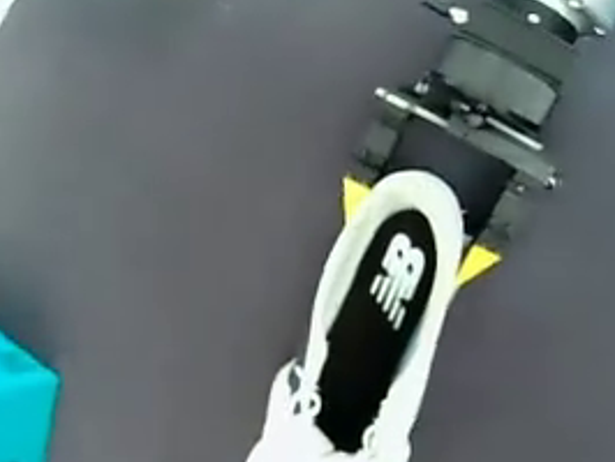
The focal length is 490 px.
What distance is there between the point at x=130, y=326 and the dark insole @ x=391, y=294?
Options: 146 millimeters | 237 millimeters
237 millimeters
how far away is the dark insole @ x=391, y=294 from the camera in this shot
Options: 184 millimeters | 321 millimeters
321 millimeters
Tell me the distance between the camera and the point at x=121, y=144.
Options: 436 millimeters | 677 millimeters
436 millimeters
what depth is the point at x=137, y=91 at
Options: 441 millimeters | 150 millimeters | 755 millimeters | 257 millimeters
441 millimeters
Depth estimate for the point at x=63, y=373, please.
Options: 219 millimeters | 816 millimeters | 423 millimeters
423 millimeters
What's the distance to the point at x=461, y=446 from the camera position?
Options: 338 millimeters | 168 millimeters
338 millimeters
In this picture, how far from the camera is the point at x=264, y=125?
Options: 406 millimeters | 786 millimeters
406 millimeters
